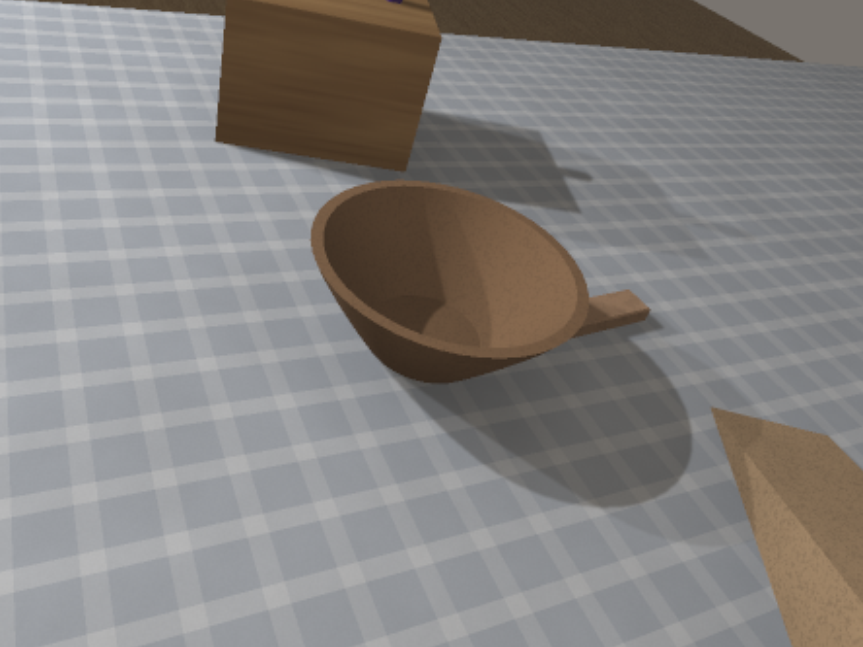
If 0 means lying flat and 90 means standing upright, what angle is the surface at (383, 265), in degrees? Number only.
55

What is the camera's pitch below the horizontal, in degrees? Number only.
39

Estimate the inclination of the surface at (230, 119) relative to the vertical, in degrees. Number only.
0

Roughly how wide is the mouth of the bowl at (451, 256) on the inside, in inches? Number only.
4

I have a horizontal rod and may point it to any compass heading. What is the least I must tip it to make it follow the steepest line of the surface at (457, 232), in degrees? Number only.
57

